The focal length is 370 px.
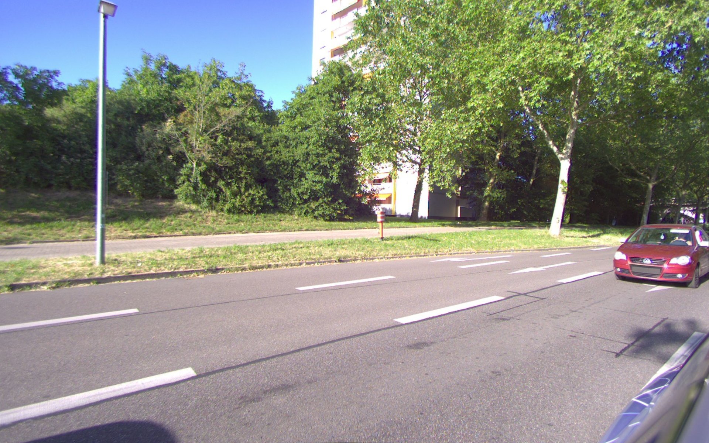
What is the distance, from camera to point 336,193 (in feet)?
76.8

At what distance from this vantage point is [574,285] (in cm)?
847

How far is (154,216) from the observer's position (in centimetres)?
1721

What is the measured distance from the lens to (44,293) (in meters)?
6.93

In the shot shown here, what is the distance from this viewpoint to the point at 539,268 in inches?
443

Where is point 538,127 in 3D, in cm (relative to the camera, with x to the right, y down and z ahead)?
(1406, -639, 2725)

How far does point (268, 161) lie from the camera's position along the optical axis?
71.8 feet

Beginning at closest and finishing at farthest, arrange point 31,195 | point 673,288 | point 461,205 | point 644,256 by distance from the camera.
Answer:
point 673,288 < point 644,256 < point 31,195 < point 461,205

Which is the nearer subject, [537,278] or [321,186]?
[537,278]

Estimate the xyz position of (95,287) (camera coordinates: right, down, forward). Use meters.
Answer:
(-5.22, 1.38, 7.53)

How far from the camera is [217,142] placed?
737 inches

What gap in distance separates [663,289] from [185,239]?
14.8 meters

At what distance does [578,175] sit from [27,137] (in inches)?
1900

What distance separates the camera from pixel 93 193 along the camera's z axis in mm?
17858

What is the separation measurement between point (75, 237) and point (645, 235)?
1903 centimetres

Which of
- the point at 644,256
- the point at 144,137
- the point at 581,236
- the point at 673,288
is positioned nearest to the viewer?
the point at 673,288

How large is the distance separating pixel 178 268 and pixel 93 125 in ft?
45.5

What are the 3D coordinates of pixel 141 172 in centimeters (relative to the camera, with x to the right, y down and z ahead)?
(-1083, -223, 1908)

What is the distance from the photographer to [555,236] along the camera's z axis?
70.5 feet

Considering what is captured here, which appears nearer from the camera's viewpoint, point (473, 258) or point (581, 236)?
point (473, 258)

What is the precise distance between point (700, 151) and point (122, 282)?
42785mm

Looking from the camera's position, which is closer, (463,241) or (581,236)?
(463,241)

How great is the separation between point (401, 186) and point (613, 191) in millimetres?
27457
